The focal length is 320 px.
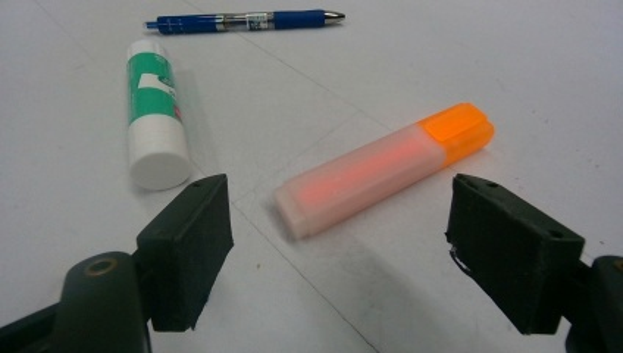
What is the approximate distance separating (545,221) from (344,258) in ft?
0.26

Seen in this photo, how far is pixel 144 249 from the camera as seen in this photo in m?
0.06

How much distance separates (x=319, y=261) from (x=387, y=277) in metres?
0.03

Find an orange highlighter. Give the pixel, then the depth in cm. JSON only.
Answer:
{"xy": [385, 168], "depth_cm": 14.5}

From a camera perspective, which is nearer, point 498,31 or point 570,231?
point 570,231

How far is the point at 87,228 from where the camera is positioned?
14.2cm

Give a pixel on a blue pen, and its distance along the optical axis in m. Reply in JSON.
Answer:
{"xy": [246, 21], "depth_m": 0.237}

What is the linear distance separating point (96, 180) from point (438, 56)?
22.4cm

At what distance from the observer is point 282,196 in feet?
0.45

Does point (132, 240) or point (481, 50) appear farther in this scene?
point (481, 50)

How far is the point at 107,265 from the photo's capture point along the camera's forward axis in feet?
0.20

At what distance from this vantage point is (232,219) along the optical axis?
0.14 metres

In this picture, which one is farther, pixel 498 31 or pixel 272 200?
pixel 498 31

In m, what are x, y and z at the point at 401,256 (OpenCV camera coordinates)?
(0.039, 0.034, 0.135)

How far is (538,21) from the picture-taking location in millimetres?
254

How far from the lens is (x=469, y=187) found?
88 mm

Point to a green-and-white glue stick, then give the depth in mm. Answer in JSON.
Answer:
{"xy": [152, 111], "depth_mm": 151}

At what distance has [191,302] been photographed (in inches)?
2.70

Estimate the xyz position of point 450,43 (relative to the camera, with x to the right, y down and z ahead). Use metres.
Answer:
(0.103, -0.098, 0.234)

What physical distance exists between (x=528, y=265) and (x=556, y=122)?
0.16 metres
